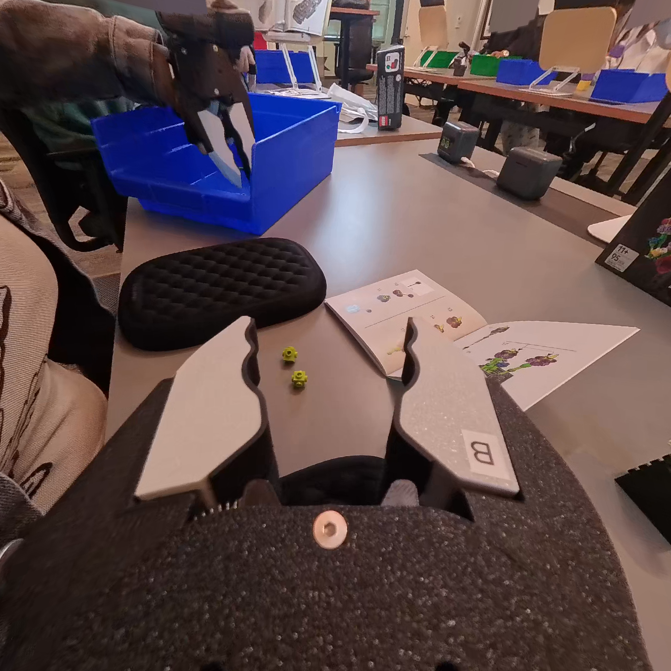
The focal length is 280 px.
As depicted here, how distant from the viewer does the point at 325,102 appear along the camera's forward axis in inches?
18.02

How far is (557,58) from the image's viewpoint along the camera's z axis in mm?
1465

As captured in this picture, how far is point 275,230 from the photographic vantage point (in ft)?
1.21

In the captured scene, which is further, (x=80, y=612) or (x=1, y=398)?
(x=1, y=398)

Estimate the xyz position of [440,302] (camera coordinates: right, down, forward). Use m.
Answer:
(0.102, -0.032, 0.273)

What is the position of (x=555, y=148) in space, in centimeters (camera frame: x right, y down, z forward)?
(124.3, -105.7, 159.3)

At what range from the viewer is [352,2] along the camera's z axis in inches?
119.91

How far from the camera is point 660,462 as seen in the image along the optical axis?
150 mm

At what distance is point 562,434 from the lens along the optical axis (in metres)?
0.19

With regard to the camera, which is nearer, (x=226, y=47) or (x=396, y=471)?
(x=396, y=471)

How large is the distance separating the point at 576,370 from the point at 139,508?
7.42 inches

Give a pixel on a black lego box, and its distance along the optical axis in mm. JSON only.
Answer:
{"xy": [646, 261], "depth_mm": 300}

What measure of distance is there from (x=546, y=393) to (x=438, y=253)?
0.25 m

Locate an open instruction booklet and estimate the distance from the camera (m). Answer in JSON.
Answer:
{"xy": [399, 308], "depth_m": 0.264}

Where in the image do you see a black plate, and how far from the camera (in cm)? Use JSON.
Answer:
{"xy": [650, 486], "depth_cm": 15.5}

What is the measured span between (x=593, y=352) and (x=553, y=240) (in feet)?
0.97

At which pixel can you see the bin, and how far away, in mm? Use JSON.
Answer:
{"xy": [290, 152], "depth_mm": 349}

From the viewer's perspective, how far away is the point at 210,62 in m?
0.33

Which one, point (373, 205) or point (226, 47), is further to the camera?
point (373, 205)

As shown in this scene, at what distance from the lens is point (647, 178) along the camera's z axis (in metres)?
1.40

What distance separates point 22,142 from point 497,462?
114.5 cm
